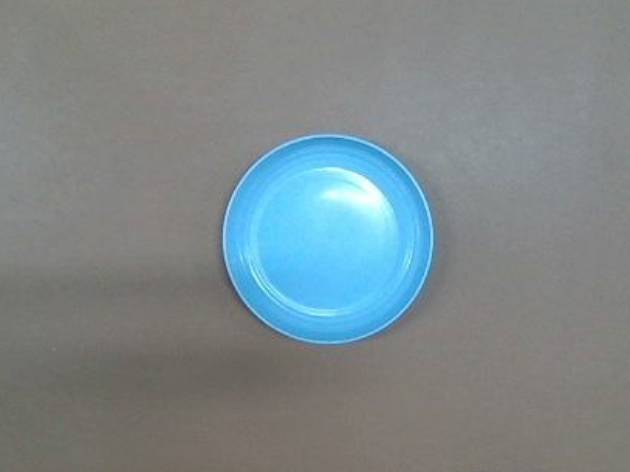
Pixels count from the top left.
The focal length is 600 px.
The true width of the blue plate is 197 millimeters.
